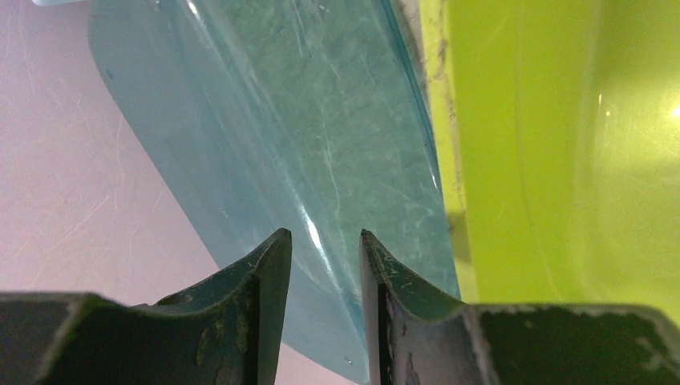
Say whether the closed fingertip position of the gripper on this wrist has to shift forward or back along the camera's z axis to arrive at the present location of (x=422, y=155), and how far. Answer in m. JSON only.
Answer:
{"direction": "forward", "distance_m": 0.070}

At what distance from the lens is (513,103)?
0.119 meters

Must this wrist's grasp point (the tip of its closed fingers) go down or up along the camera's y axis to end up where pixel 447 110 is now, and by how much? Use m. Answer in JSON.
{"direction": "up", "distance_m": 0.042}

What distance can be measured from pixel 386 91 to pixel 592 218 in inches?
5.10

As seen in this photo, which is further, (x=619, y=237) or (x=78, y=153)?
(x=78, y=153)

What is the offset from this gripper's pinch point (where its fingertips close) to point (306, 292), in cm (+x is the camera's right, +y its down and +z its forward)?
(-3.8, 11.6, 32.3)

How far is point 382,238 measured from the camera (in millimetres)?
297

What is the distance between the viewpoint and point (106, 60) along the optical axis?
1.193 feet

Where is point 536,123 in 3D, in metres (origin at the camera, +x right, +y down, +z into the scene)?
(0.076, -0.028, 0.133)

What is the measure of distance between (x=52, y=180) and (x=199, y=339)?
1.247 feet

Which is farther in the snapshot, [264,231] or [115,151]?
[264,231]

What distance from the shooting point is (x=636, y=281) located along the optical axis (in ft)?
0.572

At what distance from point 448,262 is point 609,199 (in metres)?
0.119

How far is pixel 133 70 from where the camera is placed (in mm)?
379

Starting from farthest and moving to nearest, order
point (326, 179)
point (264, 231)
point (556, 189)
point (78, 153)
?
1. point (264, 231)
2. point (78, 153)
3. point (326, 179)
4. point (556, 189)

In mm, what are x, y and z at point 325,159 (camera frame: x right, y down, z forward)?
(-11, -29, 286)

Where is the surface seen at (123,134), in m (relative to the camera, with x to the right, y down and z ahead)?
(-0.233, -0.065, 0.371)

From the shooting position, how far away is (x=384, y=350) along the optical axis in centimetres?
7.0

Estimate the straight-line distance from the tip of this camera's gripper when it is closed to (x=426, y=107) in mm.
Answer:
101

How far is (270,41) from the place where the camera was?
250 millimetres

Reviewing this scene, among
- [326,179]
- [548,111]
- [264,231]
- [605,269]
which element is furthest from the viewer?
[264,231]

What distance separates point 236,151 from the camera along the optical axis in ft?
1.254

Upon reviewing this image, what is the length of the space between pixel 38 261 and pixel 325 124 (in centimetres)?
30.2

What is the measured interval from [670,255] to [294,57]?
0.239 metres

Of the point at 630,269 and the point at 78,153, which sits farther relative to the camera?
the point at 78,153

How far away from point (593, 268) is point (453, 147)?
5.53 inches

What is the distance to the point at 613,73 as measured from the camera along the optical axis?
135 mm
